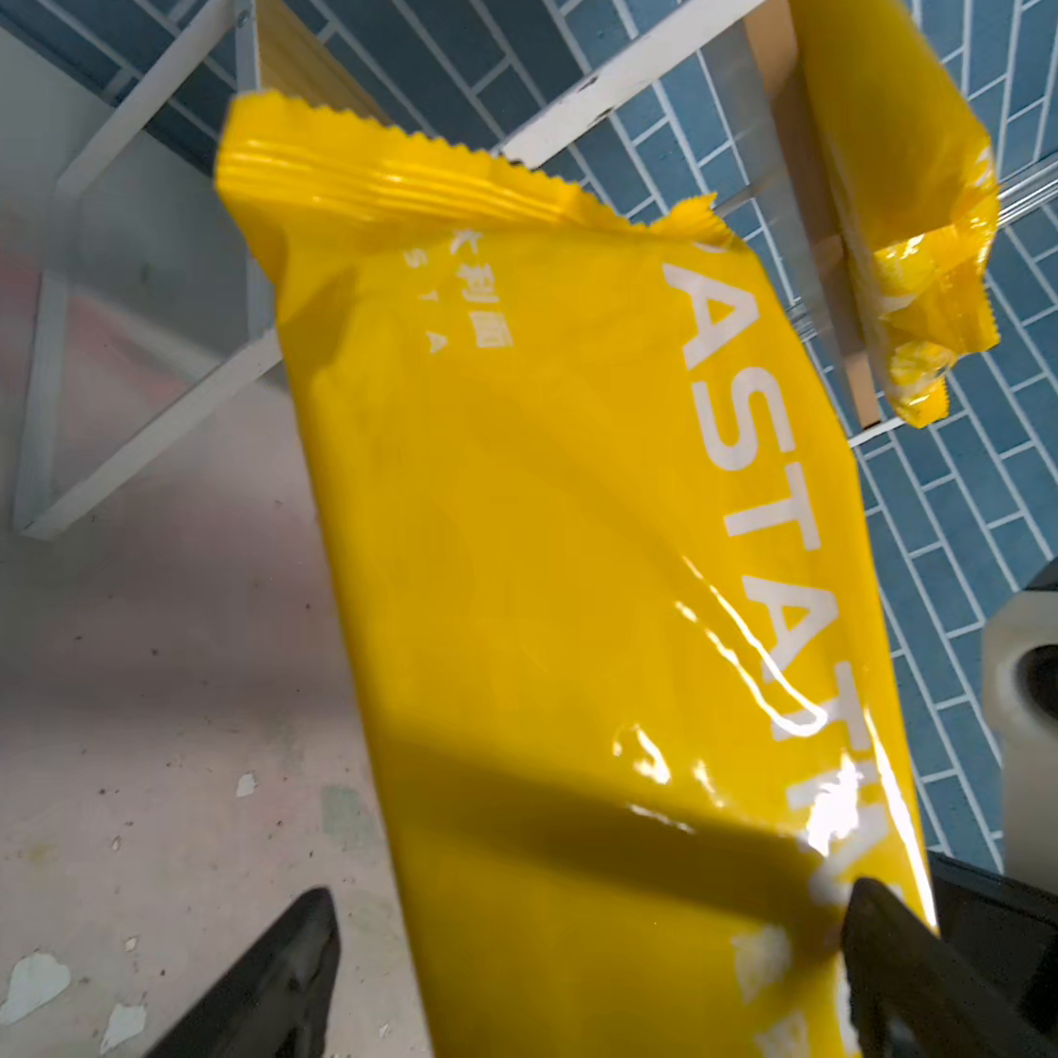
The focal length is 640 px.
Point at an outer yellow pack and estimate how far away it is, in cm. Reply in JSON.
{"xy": [583, 467], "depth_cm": 9.4}
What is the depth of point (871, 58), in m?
0.17
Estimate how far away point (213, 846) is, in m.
0.29
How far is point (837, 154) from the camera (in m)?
0.18
